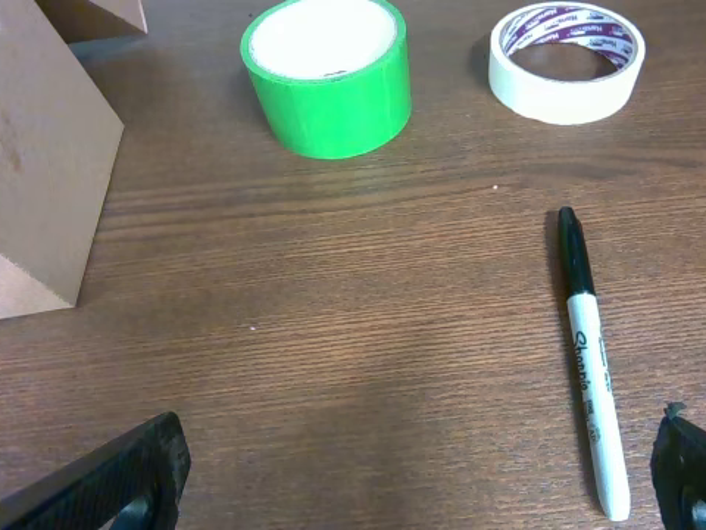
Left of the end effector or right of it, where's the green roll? left
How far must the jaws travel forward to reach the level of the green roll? 24.9 centimetres
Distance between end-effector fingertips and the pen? 13.2 centimetres
